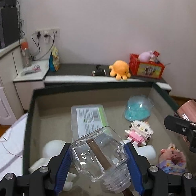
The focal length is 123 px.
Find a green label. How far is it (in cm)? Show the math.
Pixel: (89, 120)
Opposite edges: (77, 122), (105, 120)
Size in pixels = sqrt((105 - 77)**2 + (122 - 120)**2) = 28 px
Real size ~ 4.5 cm
Distance = focal length * real size / size in pixels = 123 * 4.5 / 28 = 19.8 cm
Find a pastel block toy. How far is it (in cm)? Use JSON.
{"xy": [173, 159], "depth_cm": 16.5}
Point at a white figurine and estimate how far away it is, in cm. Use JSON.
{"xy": [54, 148], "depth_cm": 14.3}
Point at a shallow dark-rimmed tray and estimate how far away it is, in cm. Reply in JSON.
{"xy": [28, 122], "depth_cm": 16.3}
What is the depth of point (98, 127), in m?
0.19
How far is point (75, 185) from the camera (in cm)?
15.2
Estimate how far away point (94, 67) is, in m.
1.13
